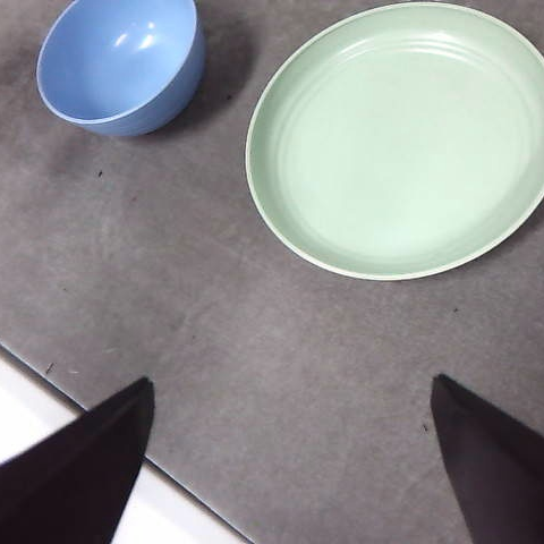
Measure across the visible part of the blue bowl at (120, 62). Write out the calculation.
Actual size ≈ 13.2 cm
Opposite edges: (37, 68), (202, 68)
Apparent size = 202 - 37 = 165 px
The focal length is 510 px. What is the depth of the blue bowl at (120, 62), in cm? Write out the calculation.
Depth = focal length * actual size / apparent size = 510 * 13.2 / 165 = 40.8 cm
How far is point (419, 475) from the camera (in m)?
0.289
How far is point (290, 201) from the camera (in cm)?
36.1
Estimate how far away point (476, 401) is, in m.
0.105
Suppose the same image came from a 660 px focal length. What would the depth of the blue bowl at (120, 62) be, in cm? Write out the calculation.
Depth = focal length * actual size / apparent size = 660 * 13.2 / 165 = 52.8 cm
